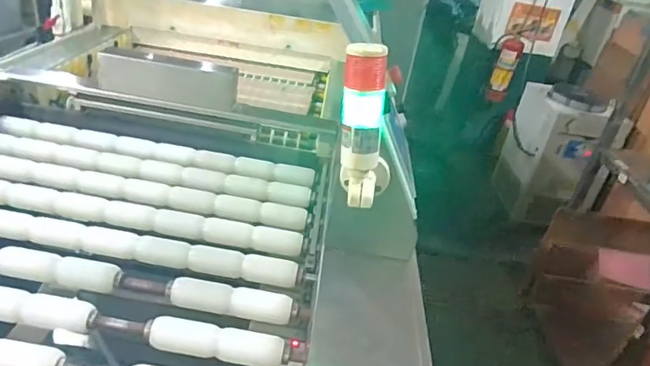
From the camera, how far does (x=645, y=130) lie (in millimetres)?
2283

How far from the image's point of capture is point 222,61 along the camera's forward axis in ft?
5.559

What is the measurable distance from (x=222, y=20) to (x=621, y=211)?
1.990 m

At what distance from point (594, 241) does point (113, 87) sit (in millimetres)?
1831

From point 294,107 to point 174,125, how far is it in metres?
0.389

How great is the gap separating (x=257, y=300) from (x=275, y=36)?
3.491 ft

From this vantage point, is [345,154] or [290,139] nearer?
[345,154]

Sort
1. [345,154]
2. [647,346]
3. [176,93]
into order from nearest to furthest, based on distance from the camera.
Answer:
[345,154]
[176,93]
[647,346]

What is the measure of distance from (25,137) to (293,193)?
0.589 meters

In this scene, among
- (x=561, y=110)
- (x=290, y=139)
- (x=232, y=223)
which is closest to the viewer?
(x=232, y=223)

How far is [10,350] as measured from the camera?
0.612 metres

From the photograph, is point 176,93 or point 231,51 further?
point 231,51

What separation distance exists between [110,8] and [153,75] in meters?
0.678

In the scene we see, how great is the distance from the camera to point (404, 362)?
620 millimetres

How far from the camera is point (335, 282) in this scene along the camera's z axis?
0.721 meters

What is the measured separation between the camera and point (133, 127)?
1101 millimetres

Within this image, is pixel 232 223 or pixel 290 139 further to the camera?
pixel 290 139

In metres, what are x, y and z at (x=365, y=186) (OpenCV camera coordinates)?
(0.053, 0.005, 0.654)

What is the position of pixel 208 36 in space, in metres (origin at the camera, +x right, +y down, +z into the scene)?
(-0.384, -0.481, 1.610)

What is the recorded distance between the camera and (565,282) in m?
2.019

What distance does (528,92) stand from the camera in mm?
2622

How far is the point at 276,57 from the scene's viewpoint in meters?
1.633

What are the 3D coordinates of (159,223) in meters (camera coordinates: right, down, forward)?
(-0.298, 0.072, 0.882)
